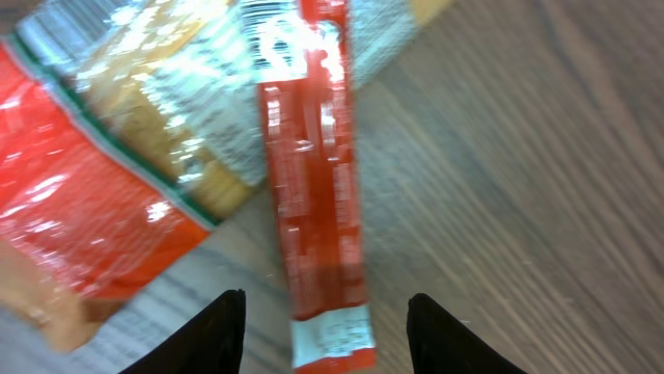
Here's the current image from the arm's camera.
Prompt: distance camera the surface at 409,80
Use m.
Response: 0.137

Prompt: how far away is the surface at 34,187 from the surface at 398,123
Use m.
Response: 0.122

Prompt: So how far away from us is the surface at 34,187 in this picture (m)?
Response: 0.093

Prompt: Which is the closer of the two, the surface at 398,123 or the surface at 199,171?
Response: surface at 199,171

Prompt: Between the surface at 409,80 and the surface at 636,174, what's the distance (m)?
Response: 0.115

